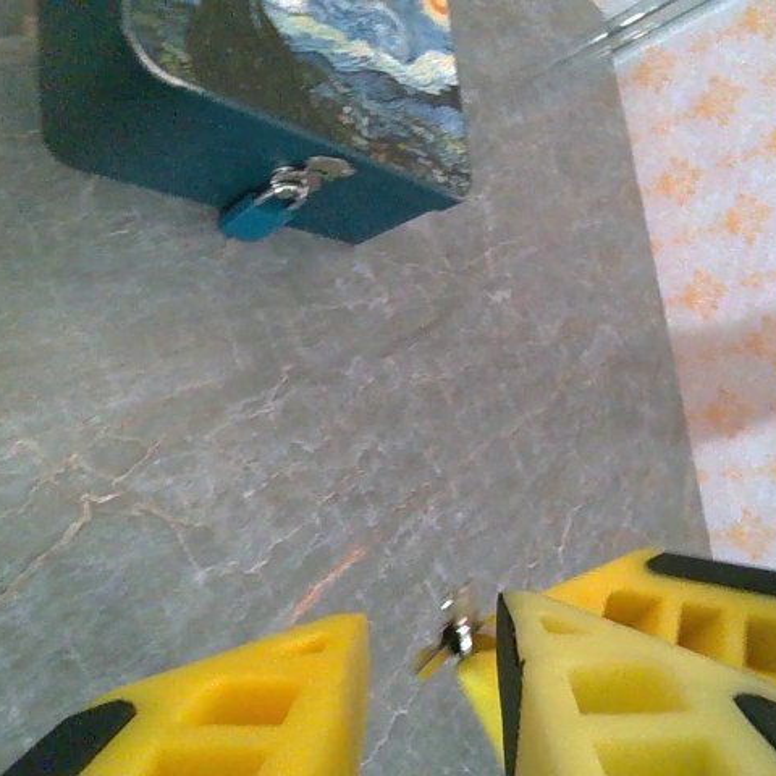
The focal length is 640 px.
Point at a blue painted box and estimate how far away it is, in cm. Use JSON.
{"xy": [181, 97], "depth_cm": 20.2}
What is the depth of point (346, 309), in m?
0.341
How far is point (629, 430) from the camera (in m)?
0.599
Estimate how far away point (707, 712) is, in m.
0.060
